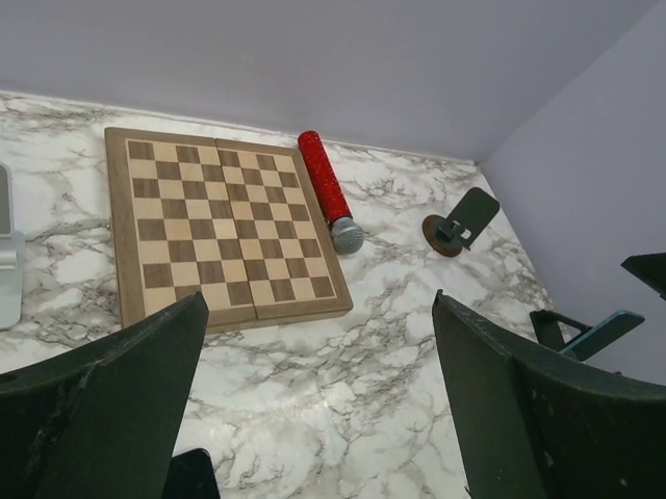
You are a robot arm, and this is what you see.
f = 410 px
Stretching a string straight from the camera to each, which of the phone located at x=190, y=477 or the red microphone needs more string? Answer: the red microphone
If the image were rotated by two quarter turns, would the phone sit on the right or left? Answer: right
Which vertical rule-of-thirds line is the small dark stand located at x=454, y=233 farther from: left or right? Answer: left
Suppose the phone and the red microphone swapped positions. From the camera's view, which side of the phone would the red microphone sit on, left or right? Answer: left
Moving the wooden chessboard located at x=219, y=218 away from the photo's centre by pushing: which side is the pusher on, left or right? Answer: right
